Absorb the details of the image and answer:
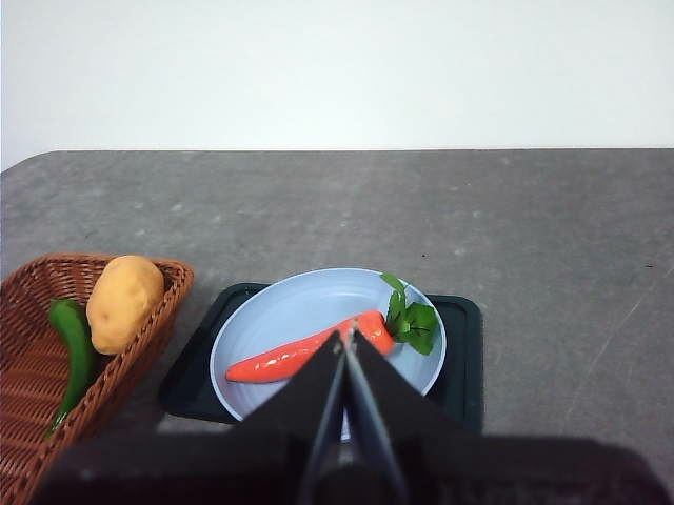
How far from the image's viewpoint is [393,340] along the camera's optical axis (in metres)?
0.401

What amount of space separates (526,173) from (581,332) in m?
0.307

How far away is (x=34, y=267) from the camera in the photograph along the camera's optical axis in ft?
1.578

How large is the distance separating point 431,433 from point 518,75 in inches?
26.95

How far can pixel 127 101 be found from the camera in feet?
2.698

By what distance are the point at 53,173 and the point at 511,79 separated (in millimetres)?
763

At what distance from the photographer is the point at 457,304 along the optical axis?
44.8 cm

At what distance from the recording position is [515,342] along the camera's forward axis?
414 mm

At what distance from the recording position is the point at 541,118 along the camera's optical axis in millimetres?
689

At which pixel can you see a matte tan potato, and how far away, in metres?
(122, 301), 0.405 metres

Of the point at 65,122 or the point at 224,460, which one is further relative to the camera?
the point at 65,122

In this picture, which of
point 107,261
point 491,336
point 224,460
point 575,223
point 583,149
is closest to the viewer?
point 224,460

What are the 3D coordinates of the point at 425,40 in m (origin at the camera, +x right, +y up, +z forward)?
(0.112, 0.294, 0.664)

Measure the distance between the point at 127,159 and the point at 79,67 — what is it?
16.5cm

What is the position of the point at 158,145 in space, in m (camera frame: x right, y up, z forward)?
(-0.338, 0.191, 0.861)

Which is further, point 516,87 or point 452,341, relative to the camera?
point 516,87

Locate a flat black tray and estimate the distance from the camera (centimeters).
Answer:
(462, 359), 39.9 centimeters

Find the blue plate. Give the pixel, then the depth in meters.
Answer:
[276, 311], 0.452 meters

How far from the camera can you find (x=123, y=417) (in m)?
0.390

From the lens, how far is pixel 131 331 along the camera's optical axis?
40.1 cm
